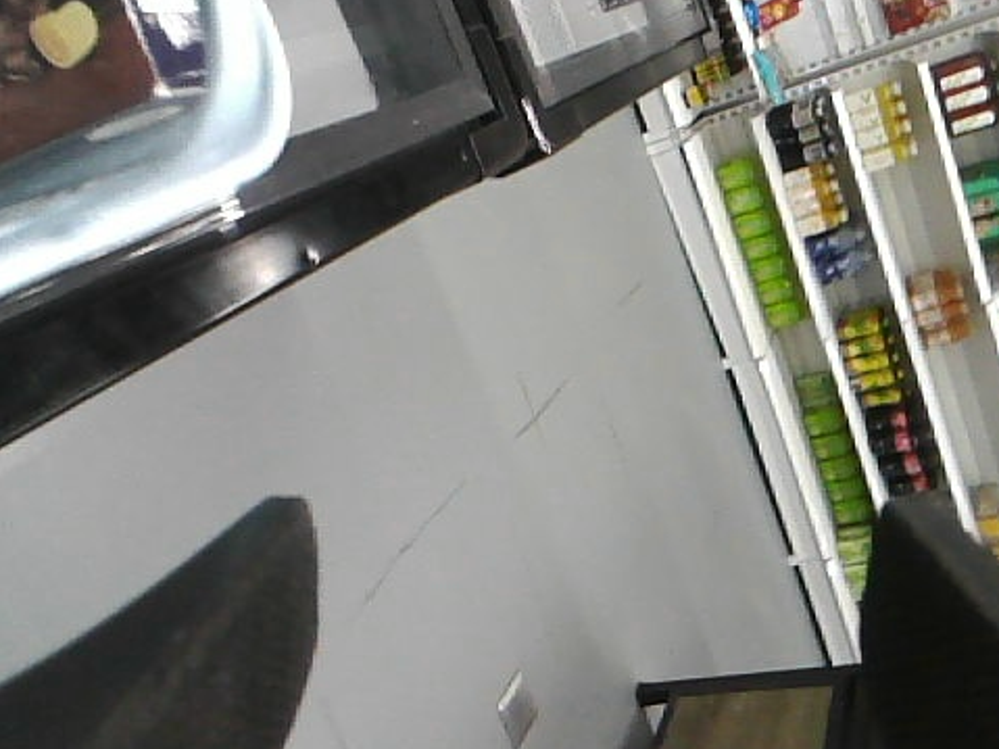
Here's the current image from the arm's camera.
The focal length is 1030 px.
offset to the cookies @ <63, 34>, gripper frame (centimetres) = left 15.7, up 3.5 and forward 21.9
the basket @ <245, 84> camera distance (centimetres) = 33.8
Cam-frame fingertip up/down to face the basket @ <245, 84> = up
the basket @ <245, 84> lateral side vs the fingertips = left
